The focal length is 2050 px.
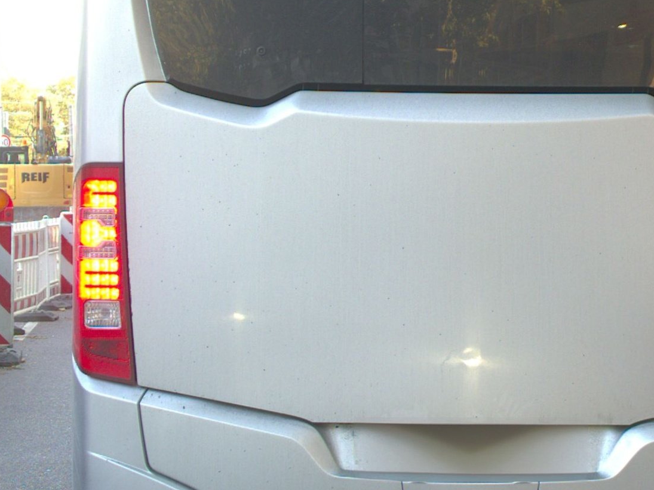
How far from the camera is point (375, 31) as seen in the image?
20.4 feet

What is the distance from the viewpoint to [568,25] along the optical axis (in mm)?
6270

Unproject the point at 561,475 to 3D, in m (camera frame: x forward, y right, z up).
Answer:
(6.25, 0.72, -0.70)

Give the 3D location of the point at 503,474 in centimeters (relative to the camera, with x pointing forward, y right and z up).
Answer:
(624, 54, -70)

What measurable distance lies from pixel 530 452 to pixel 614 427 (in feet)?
0.88

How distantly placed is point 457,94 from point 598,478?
4.11ft

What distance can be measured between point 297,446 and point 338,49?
4.00ft

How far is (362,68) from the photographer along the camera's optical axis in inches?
246

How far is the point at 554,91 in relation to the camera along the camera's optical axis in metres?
6.23

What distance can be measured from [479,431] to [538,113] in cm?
98

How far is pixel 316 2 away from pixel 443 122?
21.0 inches

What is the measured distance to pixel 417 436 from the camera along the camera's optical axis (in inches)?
247

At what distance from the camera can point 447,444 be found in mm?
6282

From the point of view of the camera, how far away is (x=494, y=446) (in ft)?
20.8

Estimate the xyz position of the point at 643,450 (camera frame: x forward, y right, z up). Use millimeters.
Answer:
(6277, 972, -626)

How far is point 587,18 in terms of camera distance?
6250 mm

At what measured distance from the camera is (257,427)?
627 centimetres

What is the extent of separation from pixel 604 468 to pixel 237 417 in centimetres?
114
